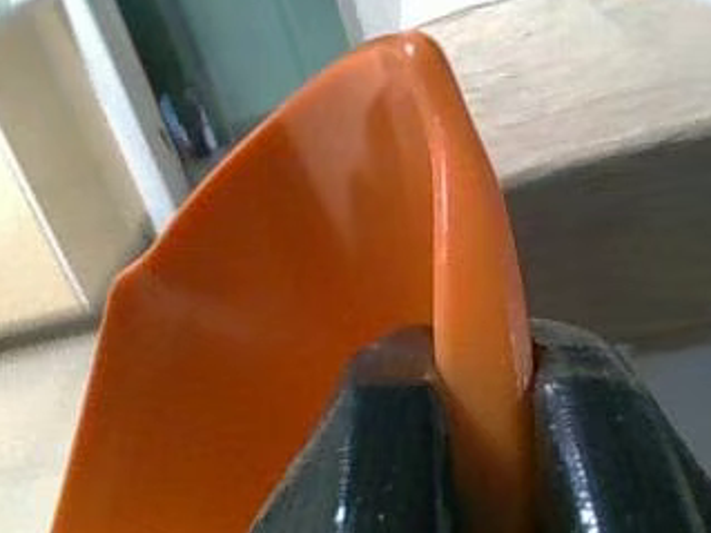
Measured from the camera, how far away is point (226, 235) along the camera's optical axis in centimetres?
19.4

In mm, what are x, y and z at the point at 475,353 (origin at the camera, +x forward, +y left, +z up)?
(76, -10, -7)

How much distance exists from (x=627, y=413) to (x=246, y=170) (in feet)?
0.388

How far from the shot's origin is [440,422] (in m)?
0.071

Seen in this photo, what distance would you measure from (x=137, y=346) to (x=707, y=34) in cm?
32.2

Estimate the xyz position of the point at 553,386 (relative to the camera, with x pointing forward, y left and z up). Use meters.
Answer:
(0.072, -0.016, -0.010)

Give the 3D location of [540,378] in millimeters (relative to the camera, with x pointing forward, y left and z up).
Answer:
(75, -15, -9)

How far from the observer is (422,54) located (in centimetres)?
11.9

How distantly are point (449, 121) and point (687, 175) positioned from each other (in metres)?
0.254

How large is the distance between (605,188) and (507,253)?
0.864 ft

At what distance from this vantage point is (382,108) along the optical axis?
13.4 centimetres

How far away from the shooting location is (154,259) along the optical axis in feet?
0.706

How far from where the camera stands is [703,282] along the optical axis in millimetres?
353

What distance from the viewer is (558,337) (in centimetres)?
8.4

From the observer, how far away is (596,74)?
412 mm

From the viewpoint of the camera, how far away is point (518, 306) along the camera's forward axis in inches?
3.21

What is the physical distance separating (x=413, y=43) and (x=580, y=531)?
0.255ft

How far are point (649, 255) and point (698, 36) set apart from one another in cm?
13.5
